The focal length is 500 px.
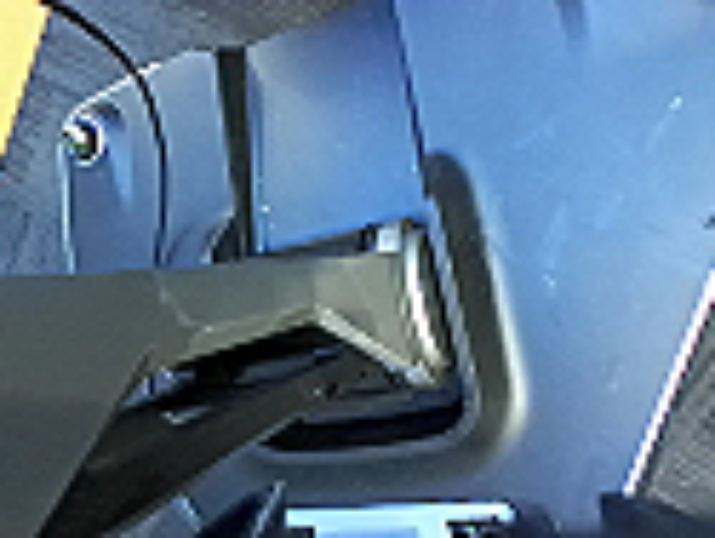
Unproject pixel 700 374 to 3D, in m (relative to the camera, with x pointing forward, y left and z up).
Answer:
(0.547, -0.383, -0.118)

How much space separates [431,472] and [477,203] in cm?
21.6

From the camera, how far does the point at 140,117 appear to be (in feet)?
1.772

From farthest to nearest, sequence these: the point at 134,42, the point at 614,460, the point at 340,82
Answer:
the point at 134,42
the point at 340,82
the point at 614,460

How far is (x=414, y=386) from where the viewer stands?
38.7cm

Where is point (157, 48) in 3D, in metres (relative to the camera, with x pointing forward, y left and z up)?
(0.844, 0.336, 0.370)

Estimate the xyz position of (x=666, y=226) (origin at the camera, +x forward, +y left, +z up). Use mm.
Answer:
(342, -215, 30)

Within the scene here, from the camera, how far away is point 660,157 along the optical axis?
1.142ft

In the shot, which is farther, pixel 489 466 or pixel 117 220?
pixel 117 220

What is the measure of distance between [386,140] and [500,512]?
32.4 centimetres

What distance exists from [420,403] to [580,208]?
0.197 meters

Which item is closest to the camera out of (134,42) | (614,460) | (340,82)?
(614,460)

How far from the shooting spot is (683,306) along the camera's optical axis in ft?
1.097

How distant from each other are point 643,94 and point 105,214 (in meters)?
0.529

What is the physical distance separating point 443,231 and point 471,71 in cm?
13.4

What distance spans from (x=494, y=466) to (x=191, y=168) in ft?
1.302

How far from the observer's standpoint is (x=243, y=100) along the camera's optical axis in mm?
535

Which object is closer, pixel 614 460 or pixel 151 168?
pixel 614 460

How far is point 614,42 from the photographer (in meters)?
0.367

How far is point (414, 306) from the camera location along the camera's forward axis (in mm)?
353

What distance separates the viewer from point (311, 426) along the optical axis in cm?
45.0

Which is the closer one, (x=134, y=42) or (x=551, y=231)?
(x=551, y=231)

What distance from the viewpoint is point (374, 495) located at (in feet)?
1.355
